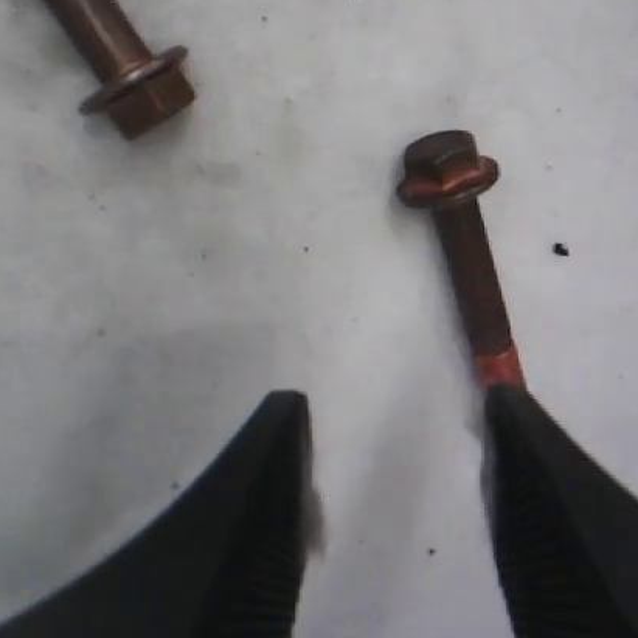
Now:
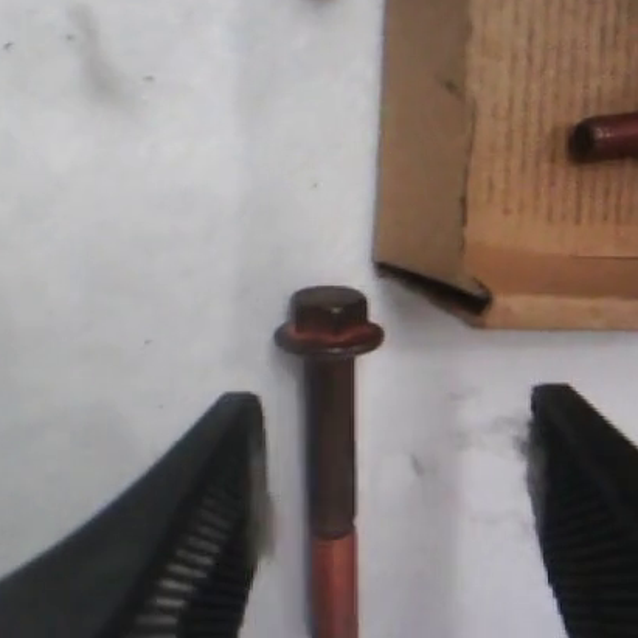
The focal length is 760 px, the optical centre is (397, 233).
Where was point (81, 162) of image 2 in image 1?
out of view
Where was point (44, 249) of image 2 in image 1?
[507, 8]
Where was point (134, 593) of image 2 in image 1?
on the gripper
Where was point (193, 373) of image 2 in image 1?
[573, 152]
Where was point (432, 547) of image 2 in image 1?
out of view
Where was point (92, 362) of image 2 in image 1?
[508, 115]
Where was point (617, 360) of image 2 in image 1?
out of view
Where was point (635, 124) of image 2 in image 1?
out of view
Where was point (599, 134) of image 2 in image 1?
out of view
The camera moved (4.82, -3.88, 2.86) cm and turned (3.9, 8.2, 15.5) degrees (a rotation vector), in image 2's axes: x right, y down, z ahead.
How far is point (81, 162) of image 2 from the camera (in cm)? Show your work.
Same point in image 1: out of view, so can't triangulate
Depth ≈ 13.1 cm
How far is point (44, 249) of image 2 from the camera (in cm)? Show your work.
Same point in image 1: (507, 8)
Lens distortion: small
Without the rotation = (507, 8) rotated by (-3.9, -8.2, -15.5) degrees = (342, 58)
Parallax in x = 342 - 44 = 298 px
Pixels from centre = 342 - 397 = -55 px
Depth = (focal length * move right - pixels from centre * move ahead) / parallax = (760 * 4.82 - (-55) * 2.86) / 298 = (3663.2 - (-157.3)) / 298 = 3820.5 / 298 = 12.8 cm
